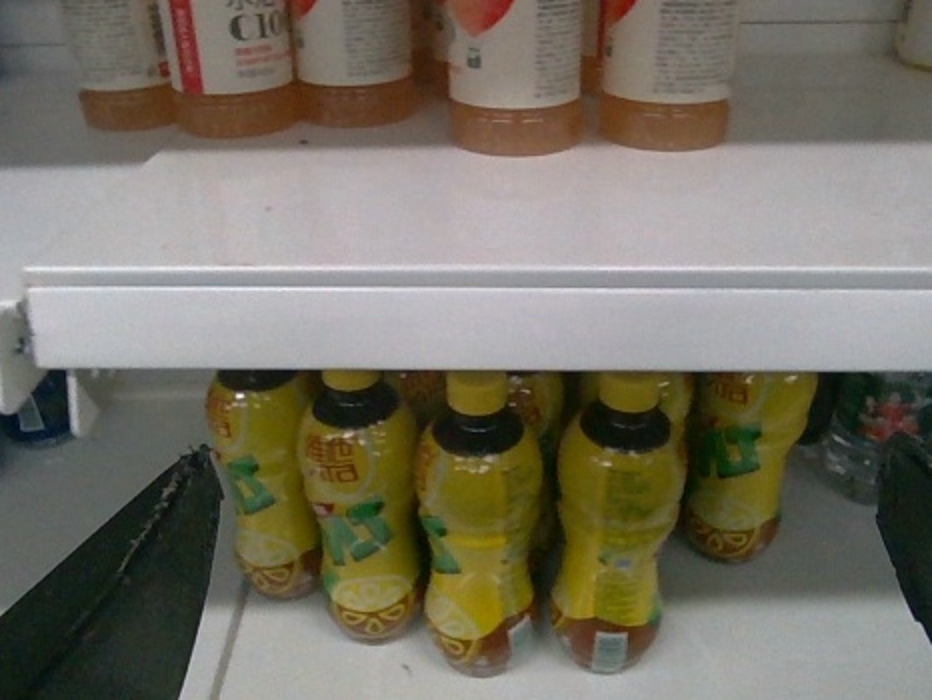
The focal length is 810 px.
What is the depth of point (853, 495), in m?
0.596
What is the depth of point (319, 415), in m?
0.426
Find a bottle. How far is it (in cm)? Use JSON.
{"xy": [477, 455], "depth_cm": 39.8}
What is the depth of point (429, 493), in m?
0.411
